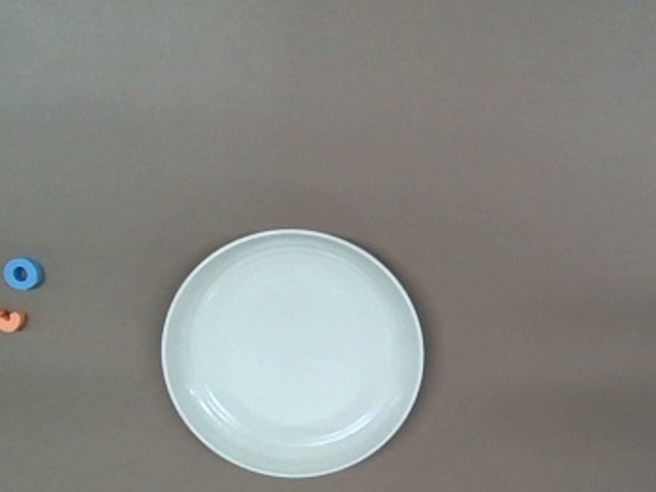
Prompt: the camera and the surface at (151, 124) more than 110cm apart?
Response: Nope.

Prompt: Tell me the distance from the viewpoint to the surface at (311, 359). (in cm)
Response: Looks like 57.9cm.

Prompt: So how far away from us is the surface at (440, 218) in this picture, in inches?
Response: 22.0in, roughly.

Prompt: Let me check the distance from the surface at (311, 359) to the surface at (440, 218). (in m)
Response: They're about 0.151m apart.

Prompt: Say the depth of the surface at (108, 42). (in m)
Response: That's 0.561m.

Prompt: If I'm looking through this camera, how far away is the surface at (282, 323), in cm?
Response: 57.7cm or so.

